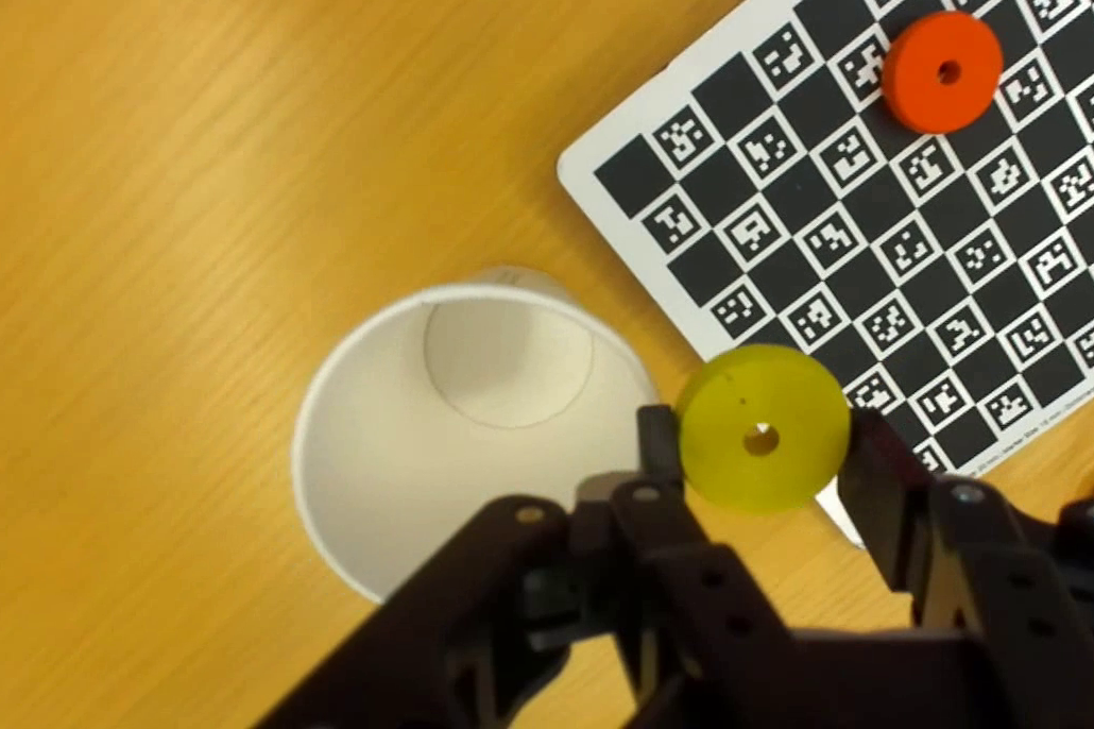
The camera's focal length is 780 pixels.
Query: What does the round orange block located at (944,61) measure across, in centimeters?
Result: 3.8
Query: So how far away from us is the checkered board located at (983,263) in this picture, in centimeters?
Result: 27.9
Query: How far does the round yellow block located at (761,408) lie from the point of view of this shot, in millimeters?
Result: 159
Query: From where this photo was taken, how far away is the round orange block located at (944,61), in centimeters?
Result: 24.6
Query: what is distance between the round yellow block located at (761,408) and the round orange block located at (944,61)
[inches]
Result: 6.1
